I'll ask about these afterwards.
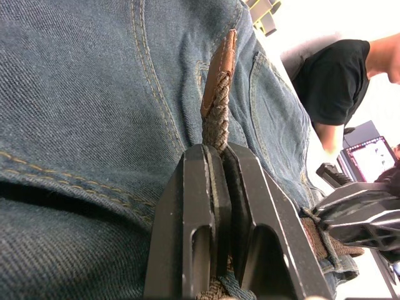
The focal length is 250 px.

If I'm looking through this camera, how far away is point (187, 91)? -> The camera is 16.8 cm from point (187, 91).
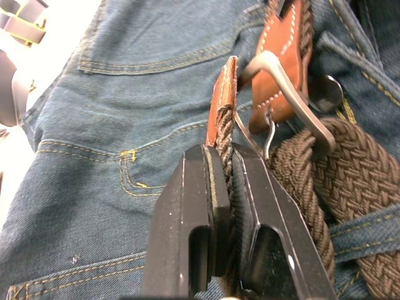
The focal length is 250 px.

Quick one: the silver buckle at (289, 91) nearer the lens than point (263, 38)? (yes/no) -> yes
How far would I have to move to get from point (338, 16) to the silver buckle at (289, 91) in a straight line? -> Somewhere around 4.1 cm.
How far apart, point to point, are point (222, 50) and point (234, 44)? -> I get 1.0 cm.
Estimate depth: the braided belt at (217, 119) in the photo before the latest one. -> About 9.1 cm.
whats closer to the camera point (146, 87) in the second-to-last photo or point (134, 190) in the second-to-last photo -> Should be point (134, 190) in the second-to-last photo.
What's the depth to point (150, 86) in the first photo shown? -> Estimated at 14.4 cm.
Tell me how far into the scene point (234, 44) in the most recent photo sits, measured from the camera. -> About 16.5 cm.
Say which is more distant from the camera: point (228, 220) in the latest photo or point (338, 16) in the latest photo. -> Point (338, 16) in the latest photo is farther.
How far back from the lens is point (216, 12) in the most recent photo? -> Somewhere near 19.2 cm.
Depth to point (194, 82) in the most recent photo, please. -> Depth: 17.6 cm.
